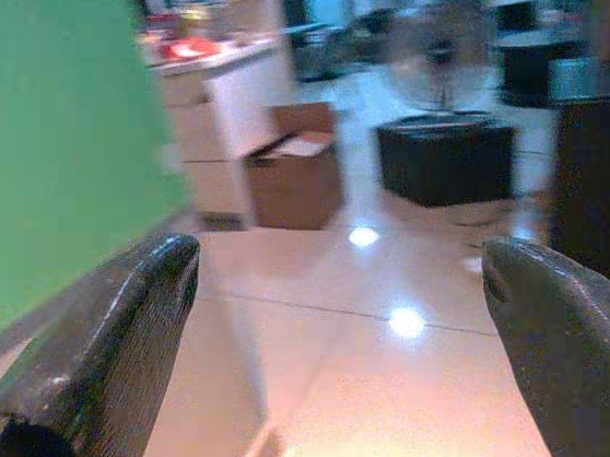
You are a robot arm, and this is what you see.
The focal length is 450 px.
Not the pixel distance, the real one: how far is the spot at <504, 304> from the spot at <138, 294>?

Estimated: 72 mm.

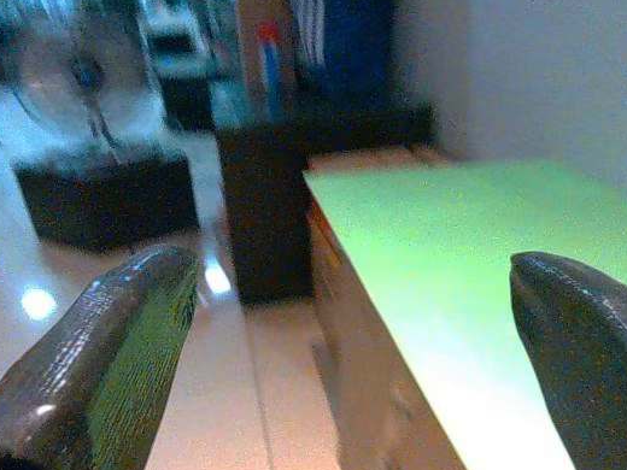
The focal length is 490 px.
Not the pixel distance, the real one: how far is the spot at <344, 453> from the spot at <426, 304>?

Estimated: 530 mm.

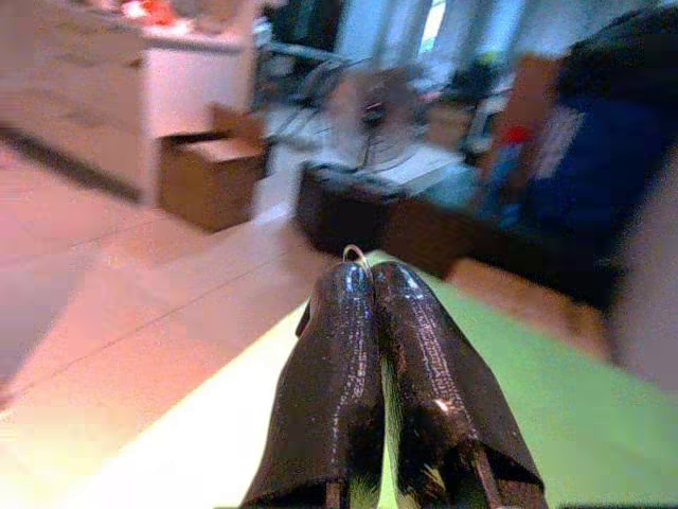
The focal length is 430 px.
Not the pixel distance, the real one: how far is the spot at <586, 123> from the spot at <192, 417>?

Estimated: 991 mm.

